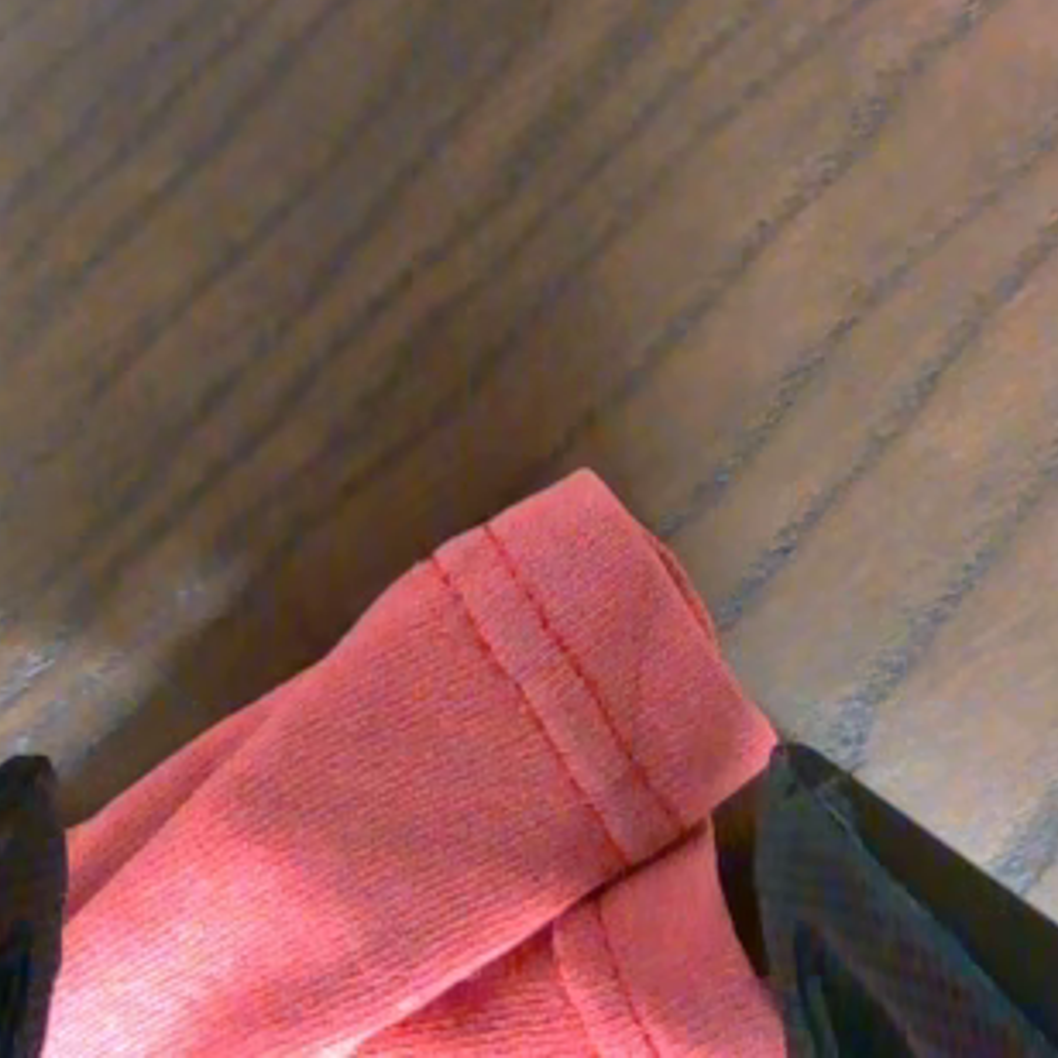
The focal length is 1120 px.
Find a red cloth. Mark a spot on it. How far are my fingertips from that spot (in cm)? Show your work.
Where the fingertips would meet: pixel (399, 844), depth ≈ 9.5 cm
Red cloth: pixel (400, 874), depth ≈ 10.6 cm
Forward = object depth - fingertip depth = 10.6 - 9.5 = 1.1 cm
Right of the fingertips ≈ 0.0 cm
Down from the fingertips ≈ 0.7 cm
Straight-line distance = √(forward² + right² + down²) = √(1.1² + 0.0² + 0.7²) = 1.3 cm
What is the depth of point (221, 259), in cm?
12.8
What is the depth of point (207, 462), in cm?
12.9
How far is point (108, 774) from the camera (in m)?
0.13
